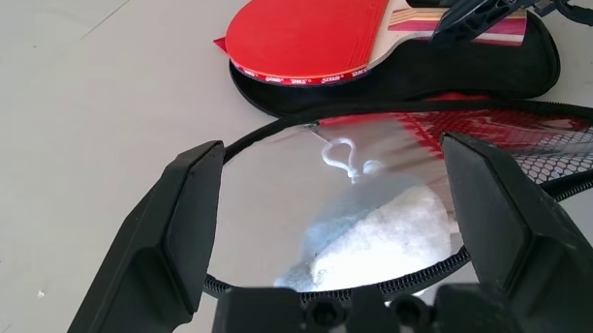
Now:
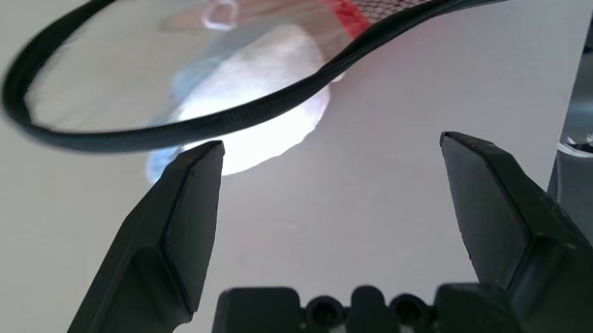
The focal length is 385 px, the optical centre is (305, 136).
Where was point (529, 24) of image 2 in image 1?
out of view
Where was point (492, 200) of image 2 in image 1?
on the gripper
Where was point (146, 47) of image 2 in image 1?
[272, 182]
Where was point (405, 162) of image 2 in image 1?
hidden
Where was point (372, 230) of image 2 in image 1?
out of view
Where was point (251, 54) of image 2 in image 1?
[386, 217]
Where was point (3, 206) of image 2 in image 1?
hidden
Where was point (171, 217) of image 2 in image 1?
on the gripper
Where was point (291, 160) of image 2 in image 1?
hidden
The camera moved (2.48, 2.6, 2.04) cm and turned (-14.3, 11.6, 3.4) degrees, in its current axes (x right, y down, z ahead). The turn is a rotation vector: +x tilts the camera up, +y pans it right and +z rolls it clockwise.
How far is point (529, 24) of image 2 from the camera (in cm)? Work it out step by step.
Match in image 1: out of view, so can't triangulate
Estimated depth ≈ 26.3 cm
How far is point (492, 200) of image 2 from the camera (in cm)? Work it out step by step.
Match in image 1: it moves with the camera, so can't triangulate
Estimated depth ≈ 8.9 cm
